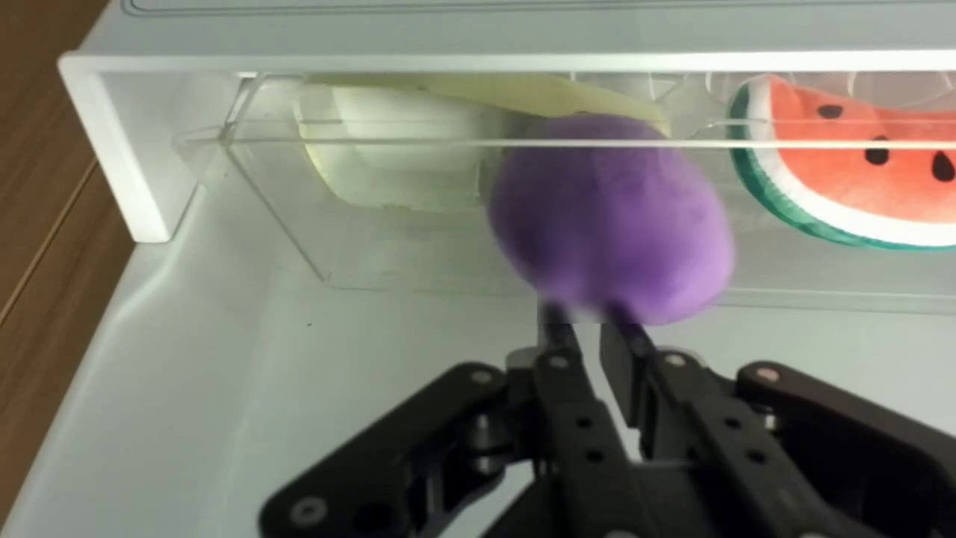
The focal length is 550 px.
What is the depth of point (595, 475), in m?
0.084
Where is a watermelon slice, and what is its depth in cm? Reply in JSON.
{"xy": [861, 196], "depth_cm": 19.1}
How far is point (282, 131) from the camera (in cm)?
20.8
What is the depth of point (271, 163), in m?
0.207
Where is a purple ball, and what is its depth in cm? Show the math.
Position in the image: (609, 217)
Edges: (494, 234), (732, 236)
Apparent size = √((732 - 494)² + (236 - 234)²) = 238 px
Physical size ≈ 7.5 cm
Distance = focal length × physical size / apparent size = 550 × 7.5 / 238 = 17.3 cm
